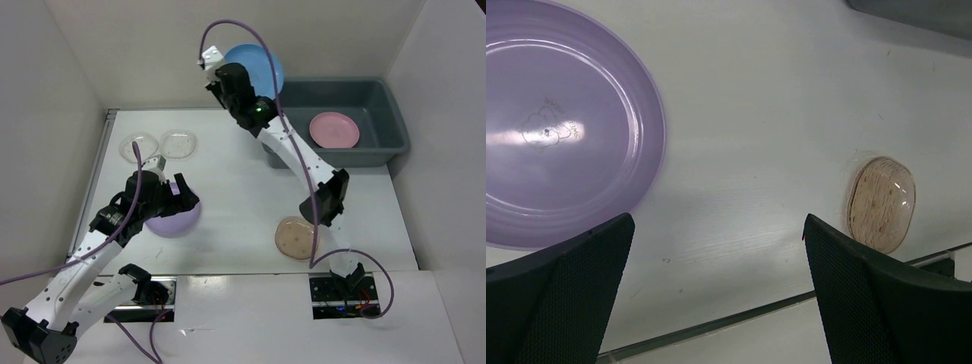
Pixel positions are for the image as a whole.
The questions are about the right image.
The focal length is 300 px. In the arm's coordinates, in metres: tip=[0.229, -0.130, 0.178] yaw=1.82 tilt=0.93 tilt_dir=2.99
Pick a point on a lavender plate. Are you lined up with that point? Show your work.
Lavender plate: pixel (554, 129)
Spot straight below the gripper: (649, 195)
Offset right in the image: about -0.077 m
Offset up in the image: about 0.058 m
Image right, in the arm's axes = (cos(yaw), sin(yaw)) = (cos(1.82), sin(1.82)) = (-0.247, 0.969)
Image up, in the arm's axes = (-sin(yaw), cos(yaw)) = (-0.969, -0.247)
Move = offset right * image right + offset up * image up = -0.077 * (-0.247, 0.969) + 0.058 * (-0.969, -0.247) = (-0.037, -0.089) m
New position = tip + move = (0.229, -0.130) + (-0.037, -0.089) = (0.192, -0.219) m
Length of the move = sqrt((-0.037)^2 + (-0.089)^2) = 0.096 m
Lined up (within 0.02 m)? 0.096 >= 0.02, so no
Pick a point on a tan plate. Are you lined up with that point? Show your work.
Tan plate: pixel (880, 203)
Spot straight below the gripper: (649, 195)
Offset right in the image: about 0.363 m
Offset up in the image: about -0.026 m
Image right, in the arm's axes = (cos(yaw), sin(yaw)) = (cos(1.82), sin(1.82)) = (-0.247, 0.969)
Image up, in the arm's axes = (-sin(yaw), cos(yaw)) = (-0.969, -0.247)
Move = offset right * image right + offset up * image up = 0.363 * (-0.247, 0.969) + (-0.026) * (-0.969, -0.247) = (-0.064, 0.358) m
New position = tip + move = (0.229, -0.130) + (-0.064, 0.358) = (0.165, 0.228) m
Length of the move = sqrt((-0.064)^2 + 0.358^2) = 0.364 m
Lined up (within 0.02 m)? 0.364 >= 0.02, so no
